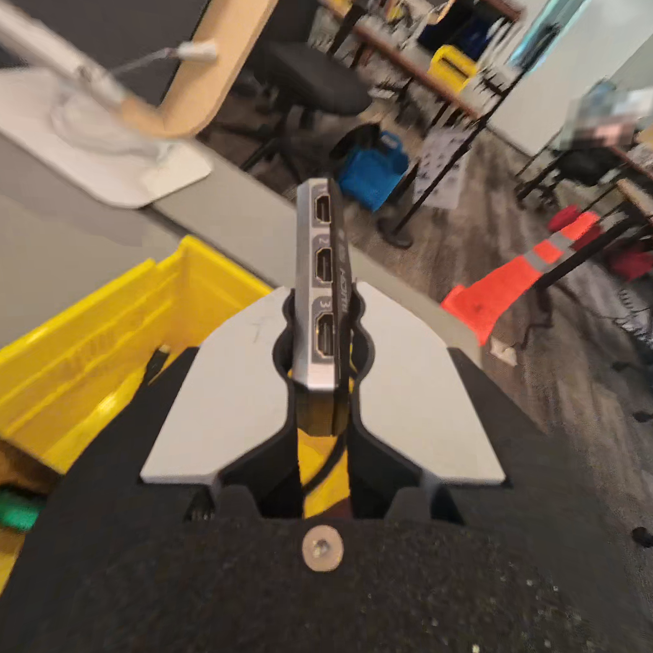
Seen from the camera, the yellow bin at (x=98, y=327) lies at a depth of 19.2 cm.
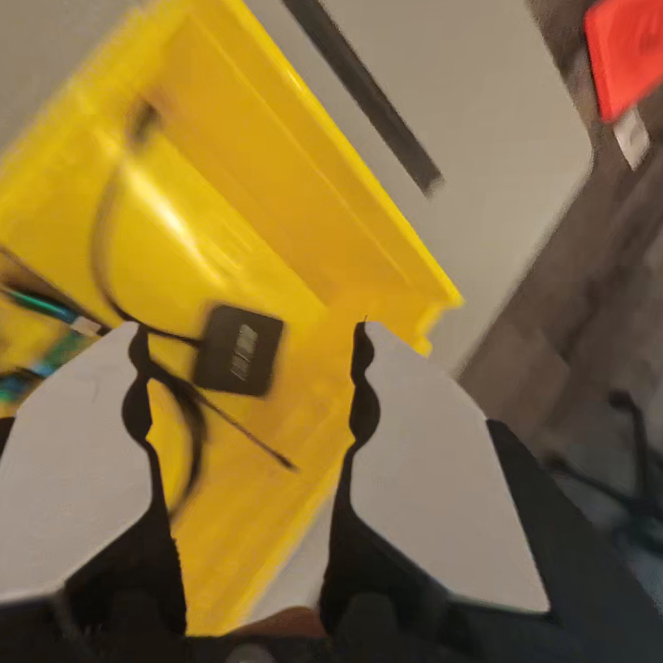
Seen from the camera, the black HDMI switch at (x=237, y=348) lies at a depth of 30.8 cm.
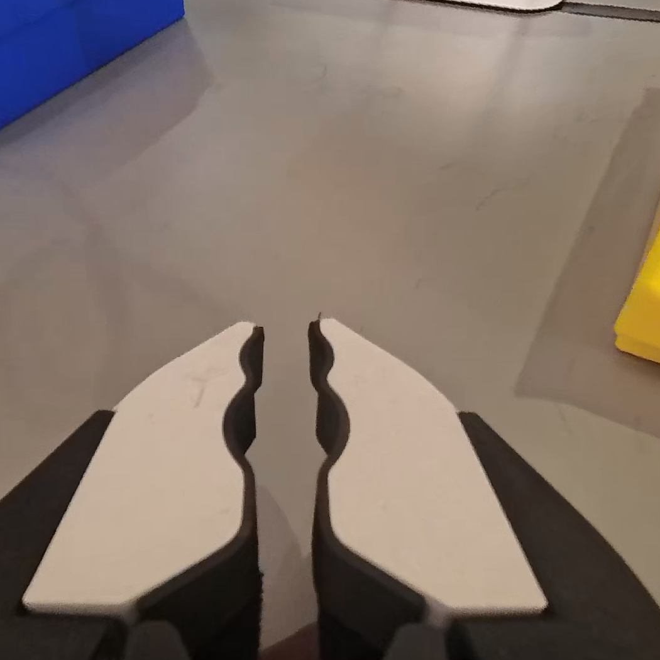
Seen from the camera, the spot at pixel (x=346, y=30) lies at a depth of 46.5 cm.
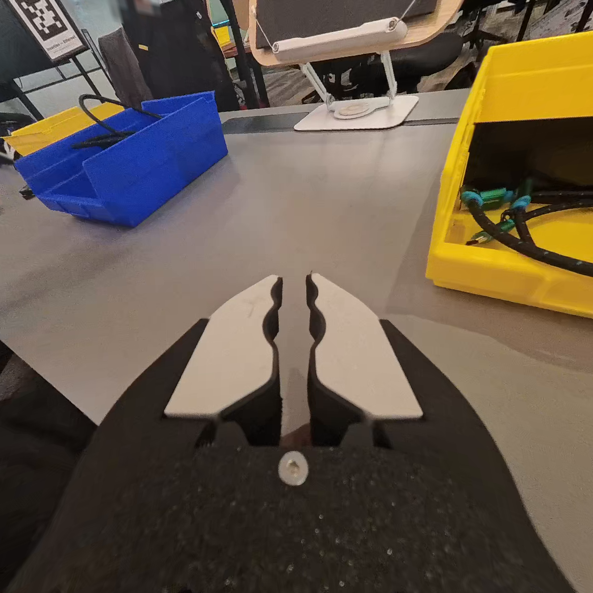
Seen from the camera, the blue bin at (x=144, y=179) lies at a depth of 38.0 cm.
